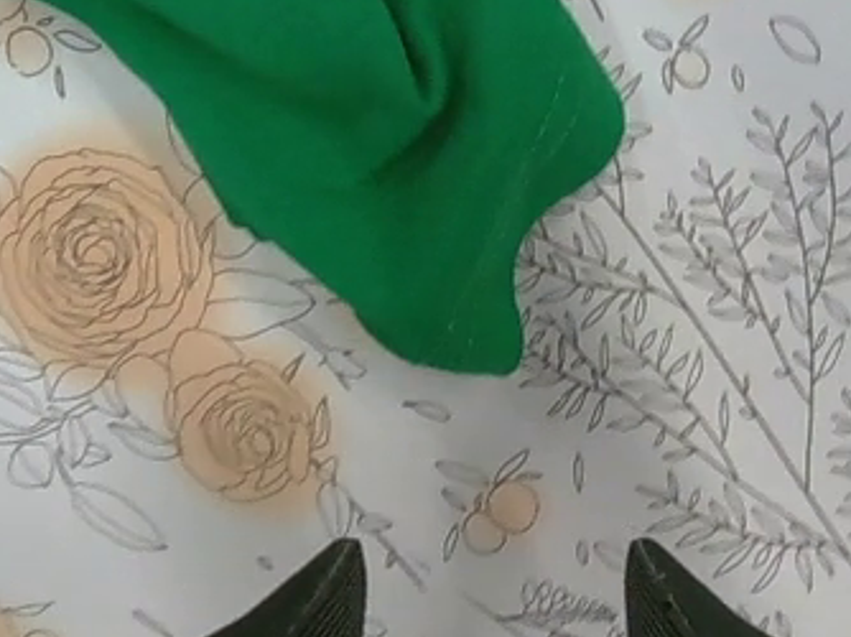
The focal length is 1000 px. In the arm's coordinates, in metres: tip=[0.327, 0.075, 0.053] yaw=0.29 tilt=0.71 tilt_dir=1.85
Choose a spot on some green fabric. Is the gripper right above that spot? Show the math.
Green fabric: at (378, 77)
Where the gripper would land: (493, 498)
Offset right in the picture ≈ -0.015 m
Offset up in the picture ≈ 0.069 m
Picture right, in the arm's axes = (cos(yaw), sin(yaw)) = (cos(0.29), sin(0.29)) = (0.958, 0.286)
Picture up, in the arm's axes = (-sin(yaw), cos(yaw)) = (-0.286, 0.958)
Move = offset right · picture right + offset up · picture up = -0.015 · (0.958, 0.286) + 0.069 · (-0.286, 0.958) = (-0.034, 0.062) m
Target = tip + move = (0.327, 0.075) + (-0.034, 0.062) = (0.293, 0.137) m
Length of the move = √((-0.034)² + 0.062²) = 0.071 m
Lined up (within 0.02 m)? 0.071 ≥ 0.02, so no
